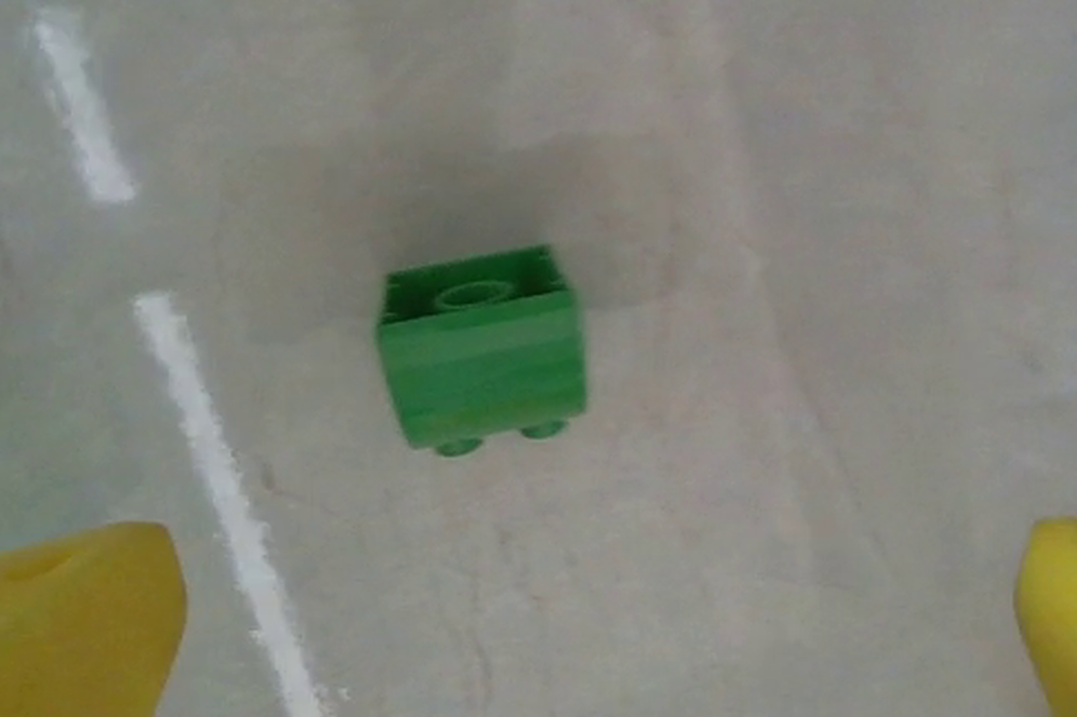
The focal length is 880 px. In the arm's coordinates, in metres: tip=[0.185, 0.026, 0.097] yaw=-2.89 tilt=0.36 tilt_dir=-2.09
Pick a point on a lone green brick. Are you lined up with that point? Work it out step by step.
Lone green brick: at (482, 347)
Spot straight below the gripper: (515, 394)
Gap right in the image ≈ -0.006 m
Gap up in the image ≈ 0.009 m
Image right, in the arm's axes = (cos(yaw), sin(yaw)) = (cos(-2.89), sin(-2.89)) = (-0.969, -0.249)
Image up, in the arm's axes = (-sin(yaw), cos(yaw)) = (0.249, -0.969)
Move = gap right × image right + gap up × image up = -0.006 × (-0.969, -0.249) + 0.009 × (0.249, -0.969) = (0.008, -0.007) m
Goal = tip + move = (0.185, 0.026) + (0.008, -0.007) = (0.193, 0.019) m
Length of the move = √(0.008² + (-0.007)²) = 0.011 m
Lined up (within 0.02 m)? 0.011 < 0.02, so yes
